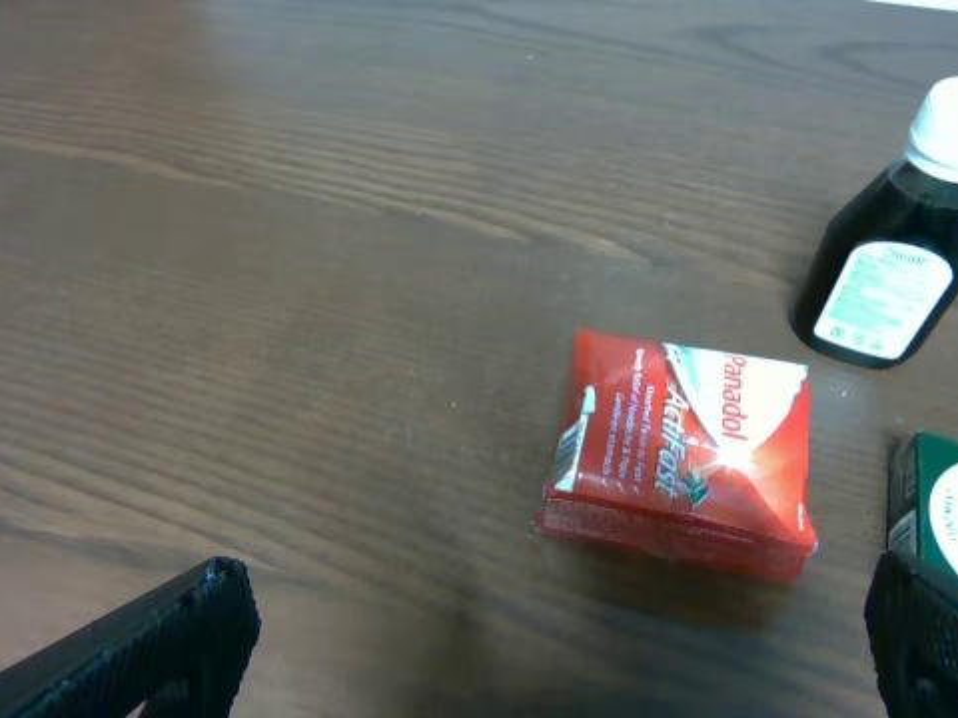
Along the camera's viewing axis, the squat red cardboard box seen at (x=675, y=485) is 7.9 inches out.
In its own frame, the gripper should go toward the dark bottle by 4.9 inches right and 0.0 inches up.
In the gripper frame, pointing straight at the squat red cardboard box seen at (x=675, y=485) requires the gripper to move down.
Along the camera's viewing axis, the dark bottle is 9.1 inches out.
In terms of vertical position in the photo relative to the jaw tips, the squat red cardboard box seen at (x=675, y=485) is further up.
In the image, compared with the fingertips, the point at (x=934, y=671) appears lower.
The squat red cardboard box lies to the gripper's right.
